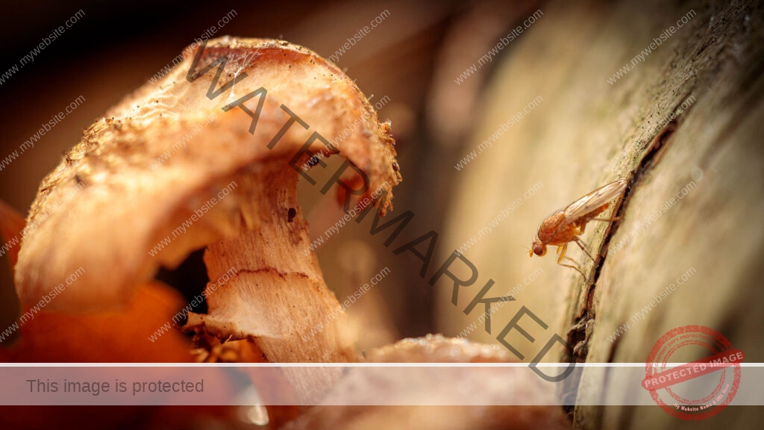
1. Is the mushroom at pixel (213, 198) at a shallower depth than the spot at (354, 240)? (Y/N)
Y
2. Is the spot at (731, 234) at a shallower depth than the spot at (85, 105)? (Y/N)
Y
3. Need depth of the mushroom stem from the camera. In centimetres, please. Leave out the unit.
4.7
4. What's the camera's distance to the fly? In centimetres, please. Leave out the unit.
4.7
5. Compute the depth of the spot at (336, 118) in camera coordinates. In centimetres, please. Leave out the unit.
4.0
